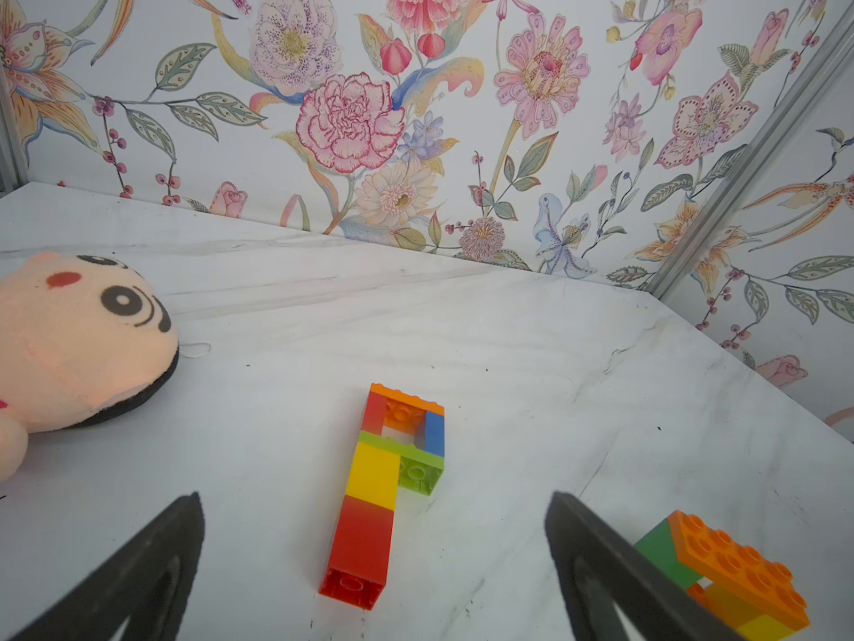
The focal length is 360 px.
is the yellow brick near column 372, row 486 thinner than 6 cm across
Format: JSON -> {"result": true}
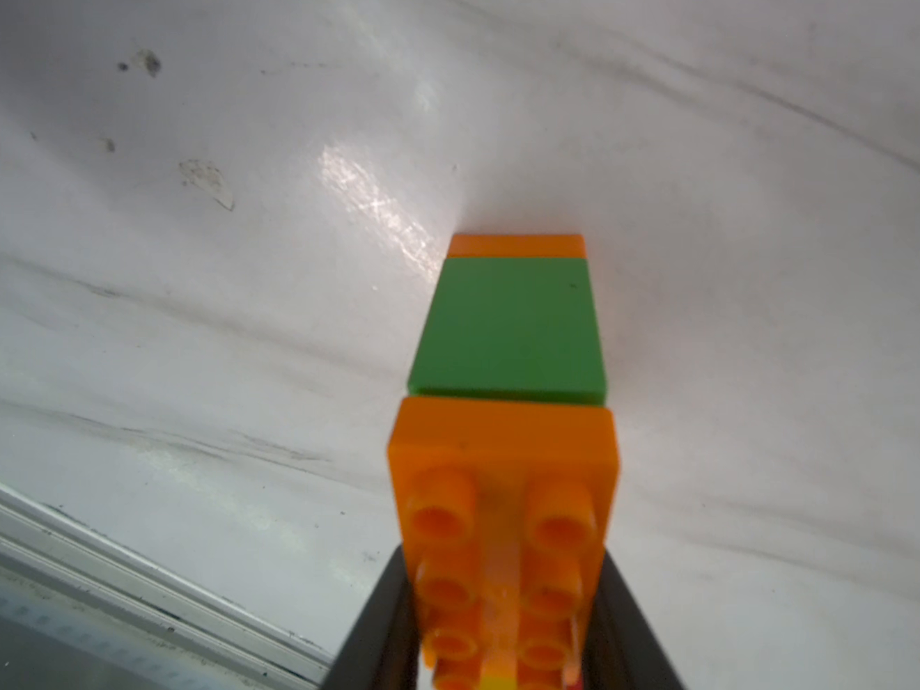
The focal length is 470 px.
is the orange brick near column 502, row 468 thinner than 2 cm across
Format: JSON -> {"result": false}
